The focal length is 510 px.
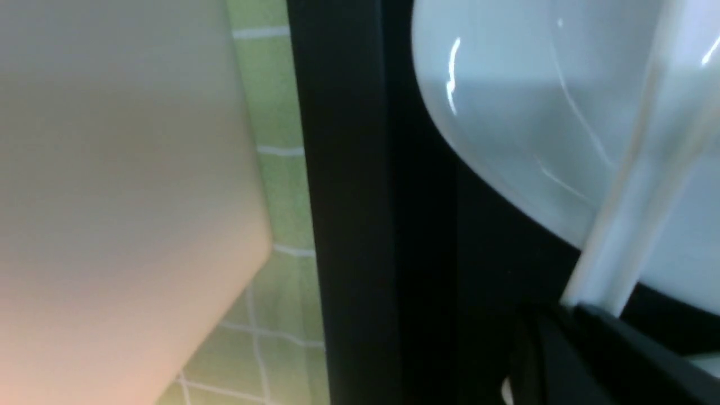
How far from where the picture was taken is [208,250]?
6.48 inches

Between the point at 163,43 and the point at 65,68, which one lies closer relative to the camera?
the point at 65,68

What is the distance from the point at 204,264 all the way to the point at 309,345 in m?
0.065

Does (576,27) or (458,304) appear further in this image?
(458,304)

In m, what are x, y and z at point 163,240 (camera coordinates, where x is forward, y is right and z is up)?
(0.146, -0.059, -0.008)

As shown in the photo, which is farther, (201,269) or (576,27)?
(201,269)

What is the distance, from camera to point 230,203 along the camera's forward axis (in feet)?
0.588

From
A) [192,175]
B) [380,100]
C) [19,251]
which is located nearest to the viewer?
[19,251]

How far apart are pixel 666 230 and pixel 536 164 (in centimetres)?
3.2

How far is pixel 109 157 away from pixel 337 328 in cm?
8.0

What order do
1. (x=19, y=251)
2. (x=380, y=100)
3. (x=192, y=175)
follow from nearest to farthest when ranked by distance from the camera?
(x=19, y=251) → (x=380, y=100) → (x=192, y=175)

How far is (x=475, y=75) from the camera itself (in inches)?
4.74

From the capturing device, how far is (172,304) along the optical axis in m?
0.148

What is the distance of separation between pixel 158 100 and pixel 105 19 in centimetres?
2.5

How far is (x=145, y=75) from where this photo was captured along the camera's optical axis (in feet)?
0.465

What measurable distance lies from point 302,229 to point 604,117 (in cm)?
10.9

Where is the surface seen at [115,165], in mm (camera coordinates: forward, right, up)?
(130, -65, 12)

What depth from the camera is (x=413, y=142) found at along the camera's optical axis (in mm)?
138

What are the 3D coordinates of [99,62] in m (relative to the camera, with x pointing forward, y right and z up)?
(0.126, -0.066, 0.037)

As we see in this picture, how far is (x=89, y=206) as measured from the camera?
12.2cm

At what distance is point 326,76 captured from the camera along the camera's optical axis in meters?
0.130

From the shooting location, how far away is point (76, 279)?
117 millimetres

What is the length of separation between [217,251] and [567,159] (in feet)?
0.366
